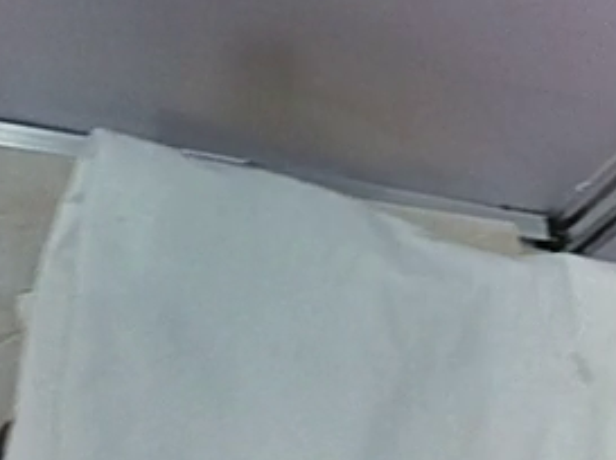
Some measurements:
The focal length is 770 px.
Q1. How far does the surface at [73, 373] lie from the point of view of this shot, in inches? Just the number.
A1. 8.1

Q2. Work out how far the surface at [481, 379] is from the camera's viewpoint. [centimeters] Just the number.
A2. 27.8

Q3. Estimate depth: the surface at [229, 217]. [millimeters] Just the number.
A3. 243

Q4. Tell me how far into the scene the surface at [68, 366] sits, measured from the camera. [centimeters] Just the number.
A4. 20.7

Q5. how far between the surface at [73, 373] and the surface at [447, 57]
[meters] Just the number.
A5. 0.280

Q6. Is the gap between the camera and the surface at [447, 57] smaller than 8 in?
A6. no

